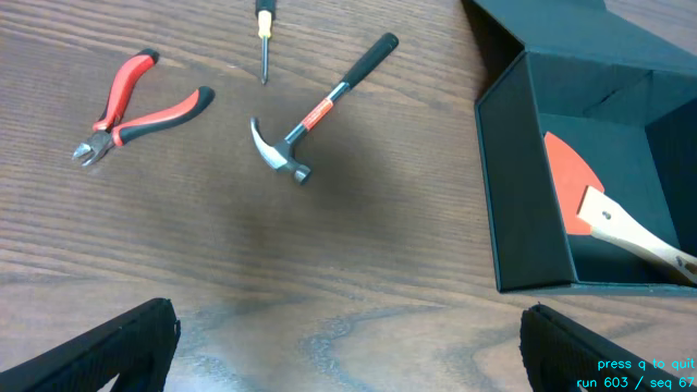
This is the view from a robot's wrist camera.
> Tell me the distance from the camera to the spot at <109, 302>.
23.6cm.
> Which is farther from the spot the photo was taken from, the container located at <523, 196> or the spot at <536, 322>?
The container located at <523, 196>.
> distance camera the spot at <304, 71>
32.4cm.
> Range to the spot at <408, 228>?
29.3cm.
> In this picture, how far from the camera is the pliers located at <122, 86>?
27.7cm.
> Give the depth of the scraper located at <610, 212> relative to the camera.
31.3cm.
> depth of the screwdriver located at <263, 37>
32.4cm.
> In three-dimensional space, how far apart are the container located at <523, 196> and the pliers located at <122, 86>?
32.2cm.
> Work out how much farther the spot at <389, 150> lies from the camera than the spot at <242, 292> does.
6.0cm.
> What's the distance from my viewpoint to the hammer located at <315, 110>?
30.2cm.
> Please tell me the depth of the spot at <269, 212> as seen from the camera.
27.6cm.
